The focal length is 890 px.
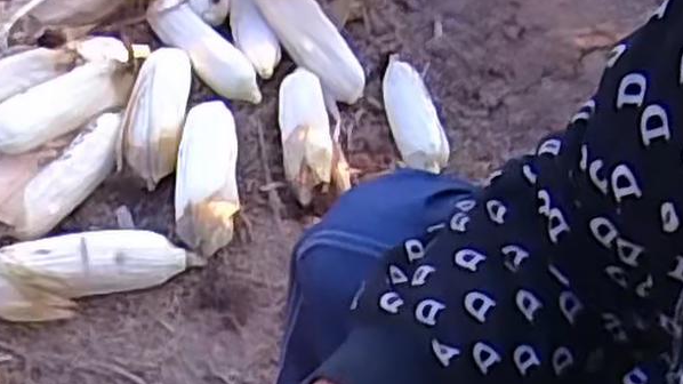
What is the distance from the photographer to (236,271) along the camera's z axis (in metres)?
1.007

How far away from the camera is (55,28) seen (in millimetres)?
1182

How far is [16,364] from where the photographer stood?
928 millimetres

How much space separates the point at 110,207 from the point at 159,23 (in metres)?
0.305

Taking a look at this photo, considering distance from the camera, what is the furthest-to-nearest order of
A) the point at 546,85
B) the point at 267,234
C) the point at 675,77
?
the point at 546,85
the point at 267,234
the point at 675,77

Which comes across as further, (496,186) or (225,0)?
(225,0)

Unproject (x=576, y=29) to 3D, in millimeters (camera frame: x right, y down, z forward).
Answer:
(334, -231, 1263)

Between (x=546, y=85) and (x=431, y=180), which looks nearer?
(x=431, y=180)

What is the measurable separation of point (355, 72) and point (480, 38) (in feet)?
0.643

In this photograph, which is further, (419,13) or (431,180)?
(419,13)

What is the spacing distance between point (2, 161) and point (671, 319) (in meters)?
0.874

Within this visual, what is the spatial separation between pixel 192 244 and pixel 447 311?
0.642 m

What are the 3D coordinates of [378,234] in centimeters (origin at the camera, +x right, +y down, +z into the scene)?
(2.1, 2.4, 49.1)

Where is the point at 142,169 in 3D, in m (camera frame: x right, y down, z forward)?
(-0.244, -0.027, 1.093)

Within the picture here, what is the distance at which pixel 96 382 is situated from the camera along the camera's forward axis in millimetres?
914

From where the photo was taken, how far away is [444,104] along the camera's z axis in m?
1.267

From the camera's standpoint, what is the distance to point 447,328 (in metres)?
0.393

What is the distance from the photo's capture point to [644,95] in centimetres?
32.7

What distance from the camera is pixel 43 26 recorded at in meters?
1.178

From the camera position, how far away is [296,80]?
1216mm

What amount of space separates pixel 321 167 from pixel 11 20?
1.512ft

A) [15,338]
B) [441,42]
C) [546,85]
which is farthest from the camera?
[441,42]

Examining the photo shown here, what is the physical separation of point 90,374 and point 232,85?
467 millimetres
